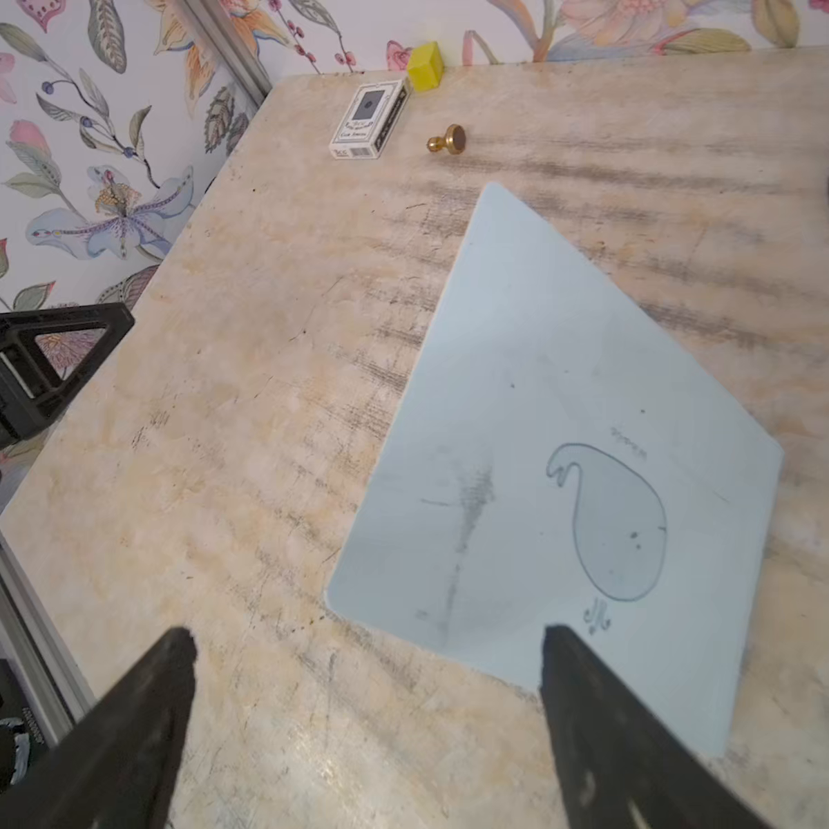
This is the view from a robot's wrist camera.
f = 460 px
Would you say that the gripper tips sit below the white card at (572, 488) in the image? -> Yes.
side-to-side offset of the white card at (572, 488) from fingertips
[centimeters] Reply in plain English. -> Relative to the jaws, the side-to-side position of the white card at (572, 488) is 7.6 centimeters to the right.
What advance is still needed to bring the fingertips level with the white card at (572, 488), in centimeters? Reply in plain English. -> The axial distance from the jaws to the white card at (572, 488) is 7.9 centimeters.
